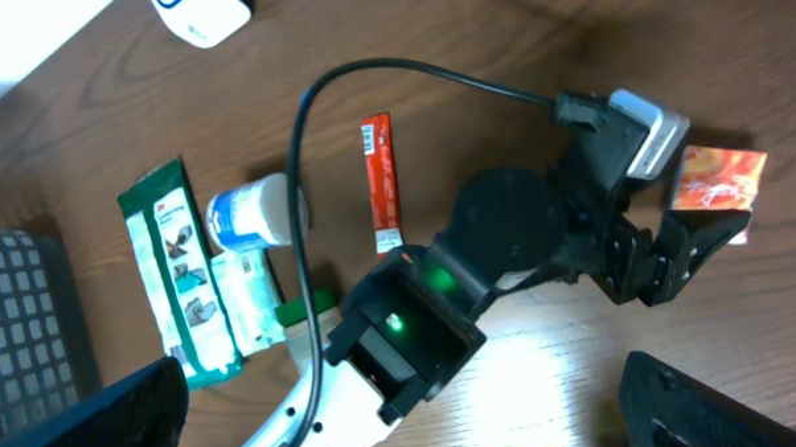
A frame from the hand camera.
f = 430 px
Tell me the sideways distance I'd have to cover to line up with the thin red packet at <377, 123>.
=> Left: 2.2 cm.
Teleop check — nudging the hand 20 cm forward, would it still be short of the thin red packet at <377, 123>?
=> Yes.
